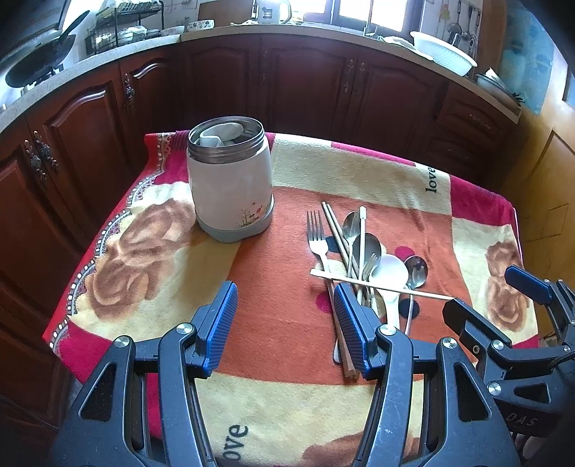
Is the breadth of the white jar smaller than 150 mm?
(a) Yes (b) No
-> a
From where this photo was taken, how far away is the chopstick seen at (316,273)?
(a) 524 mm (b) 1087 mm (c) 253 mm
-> c
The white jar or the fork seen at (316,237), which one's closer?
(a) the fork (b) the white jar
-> b
